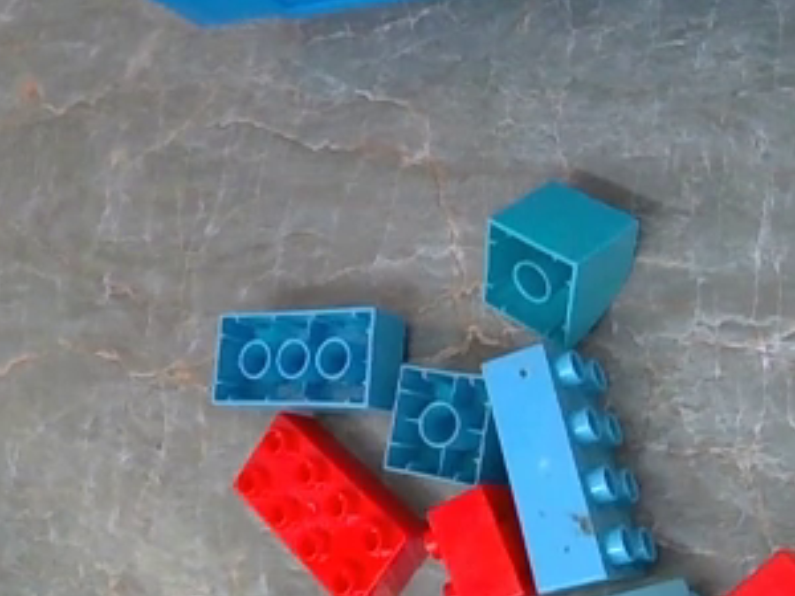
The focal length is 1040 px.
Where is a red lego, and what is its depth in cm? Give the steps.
Position in the image: (319, 499)
Opposite edges: (260, 444), (403, 587)
Apparent span = √((403 − 260)² + (587 − 444)²) = 202 px
Actual span ≈ 6.4 cm
Distance from the camera = focal length × actual span ÷ apparent span = 1040 × 6.4 ÷ 202 = 33.0 cm
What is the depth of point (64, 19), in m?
0.487
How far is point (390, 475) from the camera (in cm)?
33.4
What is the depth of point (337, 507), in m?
0.322
